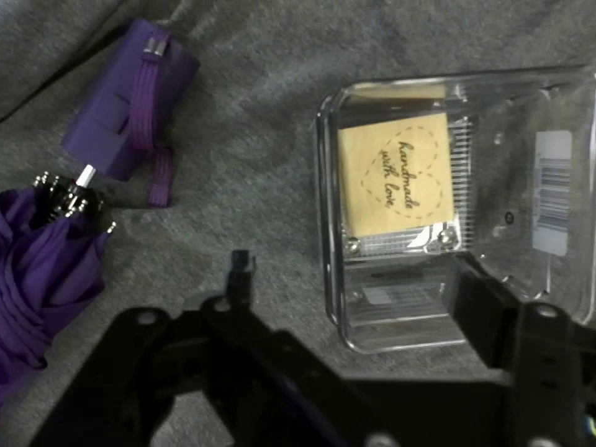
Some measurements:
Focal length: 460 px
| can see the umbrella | 1. |
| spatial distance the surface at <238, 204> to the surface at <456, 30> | 158 millimetres. |
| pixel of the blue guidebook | Blue guidebook not visible. |
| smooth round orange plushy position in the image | No smooth round orange plushy in this image. |
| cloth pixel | <254, 199> |
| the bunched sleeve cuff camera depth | Not found. |
